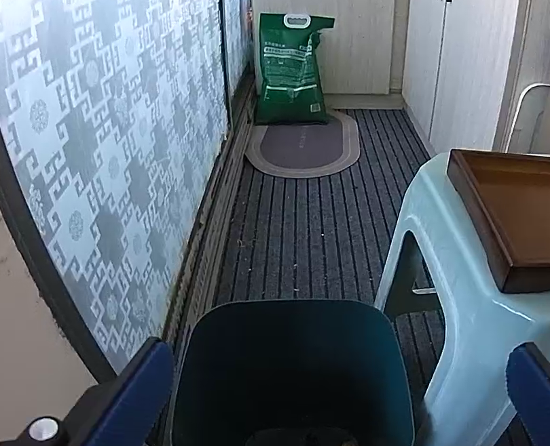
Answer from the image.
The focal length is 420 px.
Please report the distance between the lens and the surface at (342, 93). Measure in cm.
158.9 centimetres
